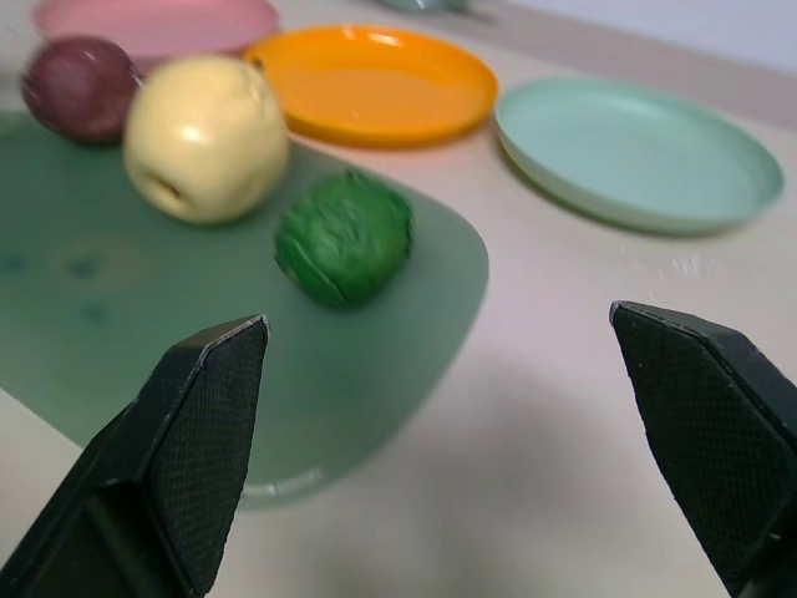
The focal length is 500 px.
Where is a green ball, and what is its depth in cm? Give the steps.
Location: (344, 237)
Opposite edges: (303, 288), (386, 187)
Apparent size = sqrt((386 - 303)^2 + (288 - 187)^2) = 131 px
Physical size ≈ 5.4 cm
Distance from the camera = focal length * physical size / apparent size = 500 * 5.4 / 131 = 20.6 cm
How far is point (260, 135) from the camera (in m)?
0.225
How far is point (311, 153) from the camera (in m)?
0.312
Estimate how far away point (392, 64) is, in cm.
44.0
